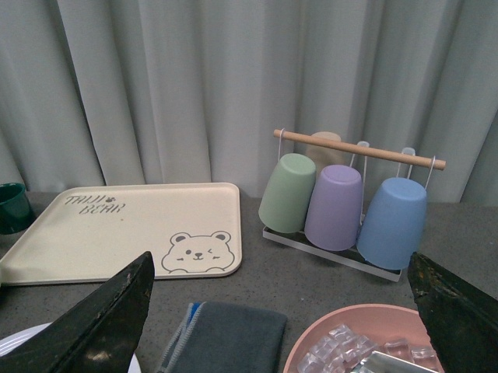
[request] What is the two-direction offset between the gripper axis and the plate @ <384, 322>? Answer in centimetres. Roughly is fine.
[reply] right: 13 centimetres / down: 20 centimetres
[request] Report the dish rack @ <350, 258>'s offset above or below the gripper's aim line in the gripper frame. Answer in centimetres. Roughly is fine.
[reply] down: 26 centimetres
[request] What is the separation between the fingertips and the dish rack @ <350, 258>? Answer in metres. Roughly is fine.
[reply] ~0.41 metres
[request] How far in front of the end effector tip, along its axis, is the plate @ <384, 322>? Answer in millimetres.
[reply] ~122 millimetres
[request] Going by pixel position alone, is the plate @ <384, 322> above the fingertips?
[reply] no
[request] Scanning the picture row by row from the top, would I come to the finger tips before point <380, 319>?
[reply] yes
